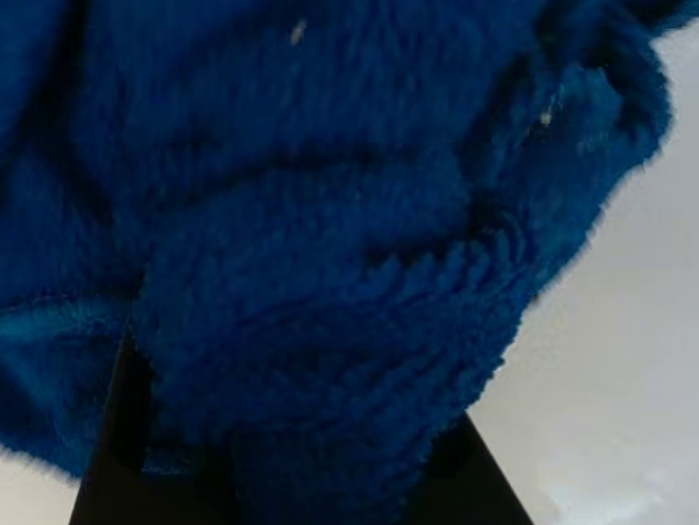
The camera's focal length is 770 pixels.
I need to know: is the point at (500, 421) over 10 cm from the camera?
yes
camera to the point at (59, 327) distance pls
(in centimetres)
10.5 cm
Say whether the point at (61, 323) is located less than 13 cm from the camera that shot this.
yes
